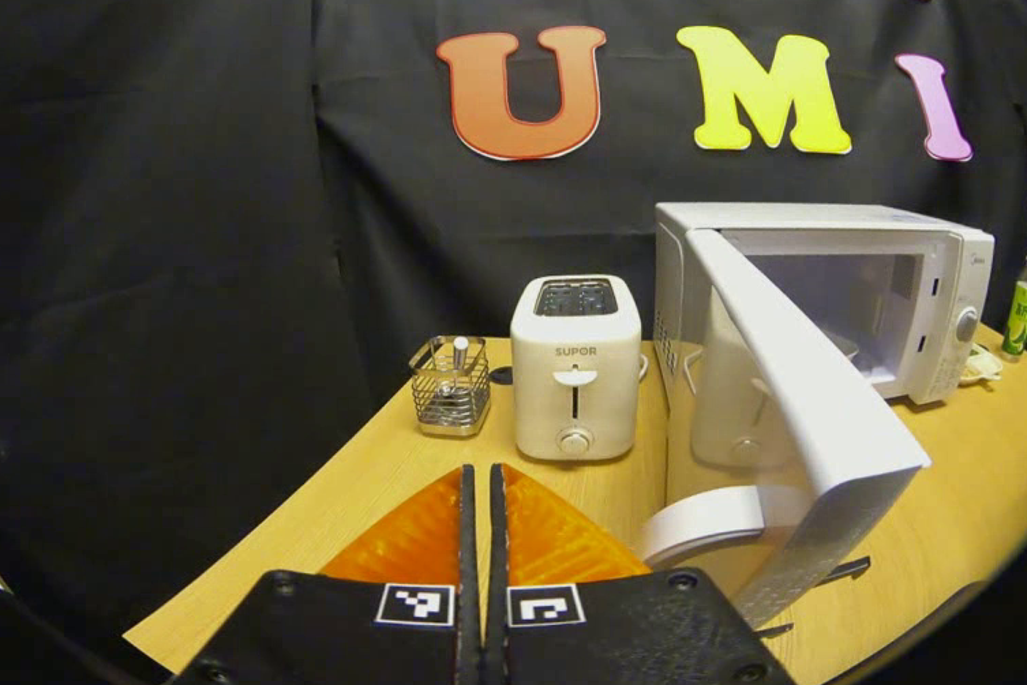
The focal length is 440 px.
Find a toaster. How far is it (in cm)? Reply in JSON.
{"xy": [576, 315], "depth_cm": 40.2}
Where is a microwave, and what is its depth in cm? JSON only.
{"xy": [789, 354], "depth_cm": 13.5}
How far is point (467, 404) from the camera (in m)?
0.46
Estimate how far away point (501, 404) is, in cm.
51.8
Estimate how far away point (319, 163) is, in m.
0.75
